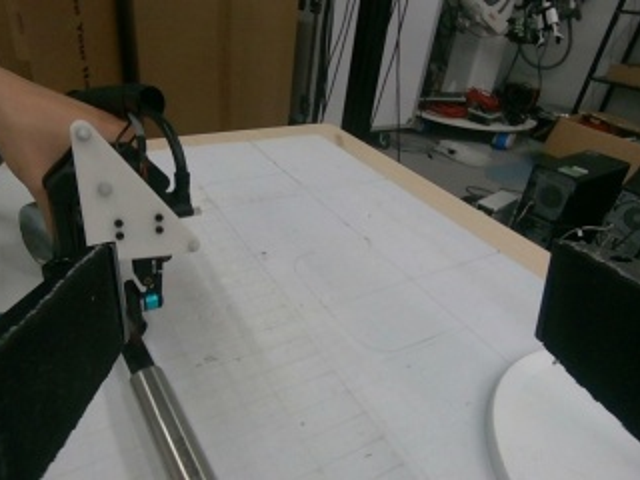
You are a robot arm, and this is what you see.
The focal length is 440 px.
What distance separates the surface at (347, 195) from the camera? Estimated at 0.575 m.
Compute the depth of the spot at pixel (165, 425) in camera coordinates. 0.247 m or so.
Check whether the surface at (541, 209) lies at a greater depth than the surface at (609, 143). (Y/N) N.
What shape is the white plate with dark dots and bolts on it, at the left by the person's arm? Triangular
Are the camera and the surface at (331, 319) more than 0.21 m apart? (Y/N) Y.
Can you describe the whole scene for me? A white table with a pale wooden edge fills most of the view, with a person's arm and a black and white device holding a metal cylinder on the left. Two black gripper fingers show at the sides, and part of a round white object is at the lower right. Behind the table is a cluttered workspace with cardboard, cables and black electronic equipment on the floor.
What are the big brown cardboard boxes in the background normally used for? Packing and storing things
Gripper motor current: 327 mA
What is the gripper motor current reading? 327 mA
